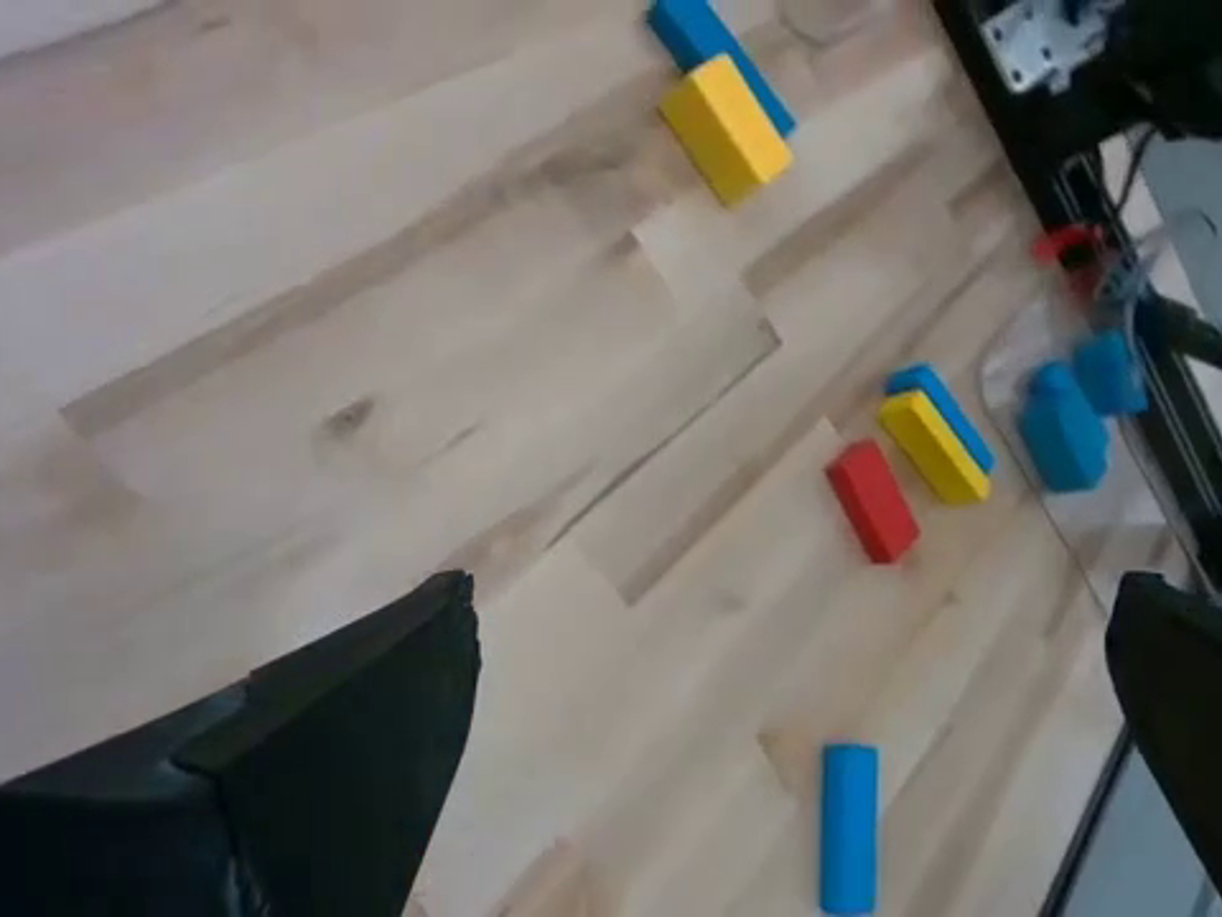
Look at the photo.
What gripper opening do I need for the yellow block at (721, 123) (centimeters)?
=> 3.9 centimeters
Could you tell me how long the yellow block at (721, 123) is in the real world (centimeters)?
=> Around 5.8 centimeters, longest side.
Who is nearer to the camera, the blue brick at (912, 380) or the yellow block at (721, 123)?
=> The yellow block sits closer.
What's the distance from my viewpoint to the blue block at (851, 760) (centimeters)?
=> I'd say 39.7 centimeters.
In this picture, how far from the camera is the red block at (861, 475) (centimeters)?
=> It's about 43.0 centimeters away.
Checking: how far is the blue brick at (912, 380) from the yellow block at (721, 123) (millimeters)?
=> Somewhere around 170 millimeters.
